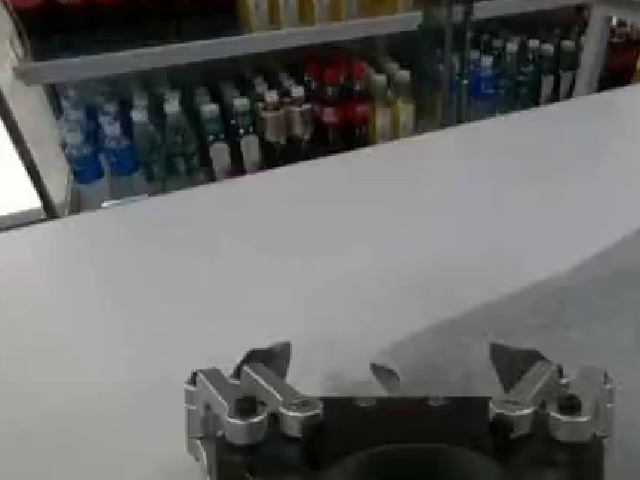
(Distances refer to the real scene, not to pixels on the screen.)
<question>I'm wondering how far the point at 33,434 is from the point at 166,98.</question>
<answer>Estimated: 103.6 centimeters.</answer>
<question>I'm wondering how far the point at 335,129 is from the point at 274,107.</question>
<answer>Estimated: 16.9 centimeters.</answer>
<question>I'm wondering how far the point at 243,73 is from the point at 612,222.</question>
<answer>Estimated: 113.6 centimeters.</answer>
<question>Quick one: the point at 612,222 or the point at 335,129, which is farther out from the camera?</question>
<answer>The point at 335,129 sits farther back.</answer>
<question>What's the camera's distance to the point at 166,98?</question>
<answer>Somewhere near 116.2 centimeters.</answer>
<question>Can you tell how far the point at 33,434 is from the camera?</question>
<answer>Its depth is about 24.0 centimeters.</answer>
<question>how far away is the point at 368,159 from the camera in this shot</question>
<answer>Approximately 43.7 centimeters.</answer>
